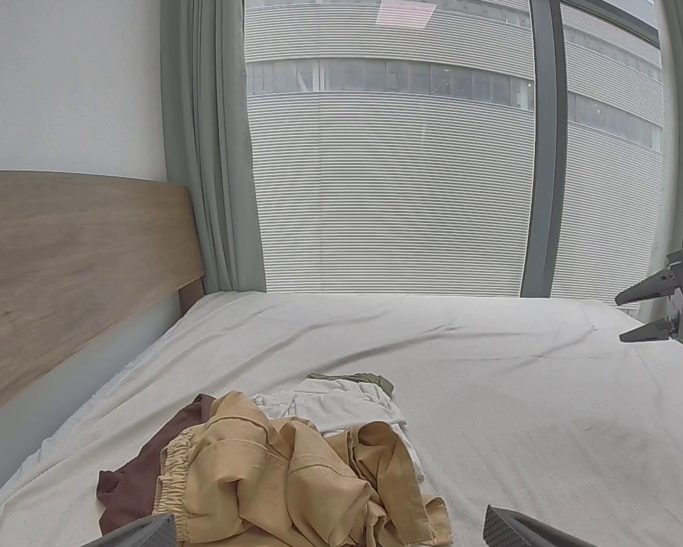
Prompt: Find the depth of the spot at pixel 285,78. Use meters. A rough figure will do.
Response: roughly 1.43 meters

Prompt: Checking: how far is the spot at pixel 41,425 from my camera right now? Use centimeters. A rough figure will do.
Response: roughly 43 centimeters

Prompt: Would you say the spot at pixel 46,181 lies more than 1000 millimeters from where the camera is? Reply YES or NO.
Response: NO

